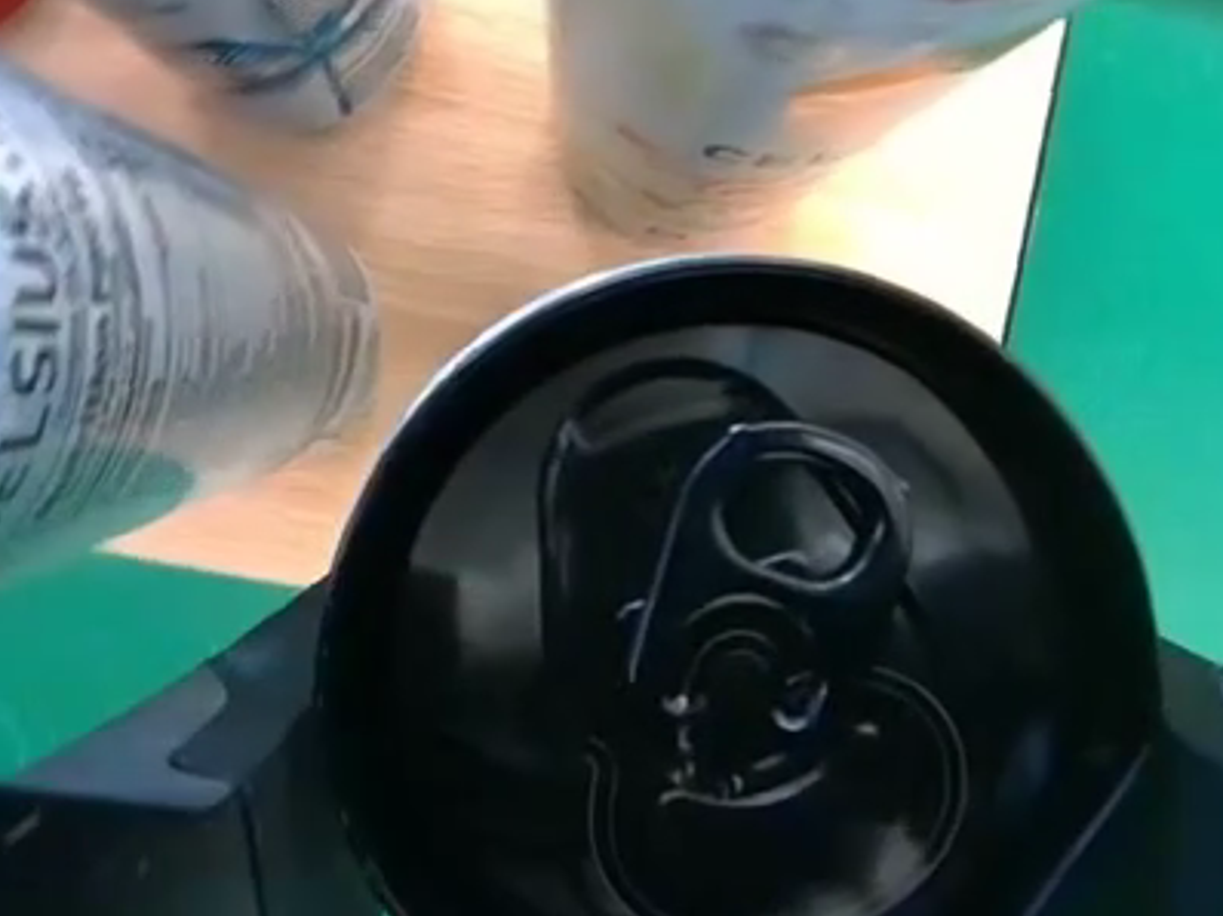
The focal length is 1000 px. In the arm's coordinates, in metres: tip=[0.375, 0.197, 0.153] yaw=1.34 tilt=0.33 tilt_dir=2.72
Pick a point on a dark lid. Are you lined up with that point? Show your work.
Dark lid: pixel (742, 625)
Where the gripper would land: (681, 584)
Error right in the image ~ 0.000 m
Error up in the image ~ 0.004 m
Image right, in the arm's axes = (cos(yaw), sin(yaw)) = (cos(1.34), sin(1.34)) = (0.229, 0.973)
Image up, in the arm's axes = (-sin(yaw), cos(yaw)) = (-0.973, 0.229)
Move = error right * image right + error up * image up = 0.000 * (0.229, 0.973) + 0.004 * (-0.973, 0.229) = (-0.004, 0.001) m
New position = tip + move = (0.375, 0.197) + (-0.004, 0.001) = (0.371, 0.198) m
Distance to move = sqrt((-0.004)**2 + 0.001**2) = 0.004 m
Lined up (within 0.02 m)? 0.004 < 0.02, so yes
